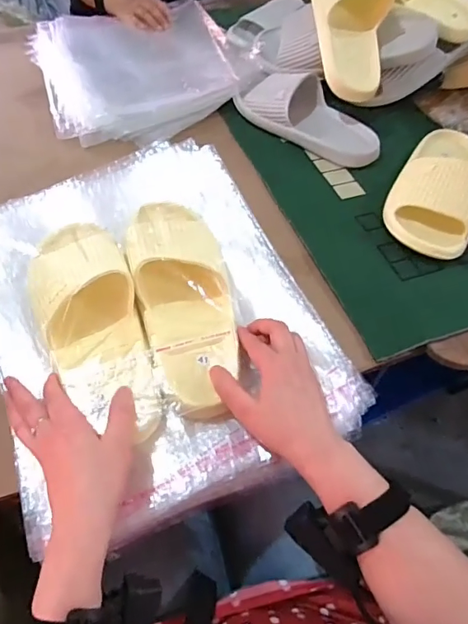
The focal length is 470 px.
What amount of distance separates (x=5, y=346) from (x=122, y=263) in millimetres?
153

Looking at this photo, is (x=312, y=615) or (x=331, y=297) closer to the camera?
(x=312, y=615)

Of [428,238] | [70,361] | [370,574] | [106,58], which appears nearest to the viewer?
[370,574]

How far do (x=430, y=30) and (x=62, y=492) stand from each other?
83.5 cm

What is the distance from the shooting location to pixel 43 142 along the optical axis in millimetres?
765

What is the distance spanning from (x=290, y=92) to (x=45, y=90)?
451 mm

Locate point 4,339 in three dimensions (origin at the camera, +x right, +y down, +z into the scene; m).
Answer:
(-0.246, 0.029, 0.490)

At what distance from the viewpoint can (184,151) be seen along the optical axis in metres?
0.622

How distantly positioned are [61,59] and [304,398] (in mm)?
809

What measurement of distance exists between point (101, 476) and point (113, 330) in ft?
0.532

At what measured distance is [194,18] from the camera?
0.986 m

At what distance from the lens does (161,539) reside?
1.722 ft

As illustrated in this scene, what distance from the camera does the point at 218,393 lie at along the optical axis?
1.477 ft

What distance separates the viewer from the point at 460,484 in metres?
1.294

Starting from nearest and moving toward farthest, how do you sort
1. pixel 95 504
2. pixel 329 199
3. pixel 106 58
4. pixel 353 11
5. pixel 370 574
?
pixel 95 504
pixel 370 574
pixel 329 199
pixel 353 11
pixel 106 58

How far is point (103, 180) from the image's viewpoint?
59.8 centimetres

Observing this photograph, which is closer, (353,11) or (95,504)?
(95,504)

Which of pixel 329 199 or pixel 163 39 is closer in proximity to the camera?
pixel 329 199

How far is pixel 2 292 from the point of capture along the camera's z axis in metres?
0.509

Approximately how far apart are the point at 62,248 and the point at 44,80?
1.759 feet

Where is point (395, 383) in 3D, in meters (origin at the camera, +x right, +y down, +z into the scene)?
(0.443, 0.198, 1.349)

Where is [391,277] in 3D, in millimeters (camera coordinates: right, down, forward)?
(198, -44, 611)

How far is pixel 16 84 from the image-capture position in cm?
86.1
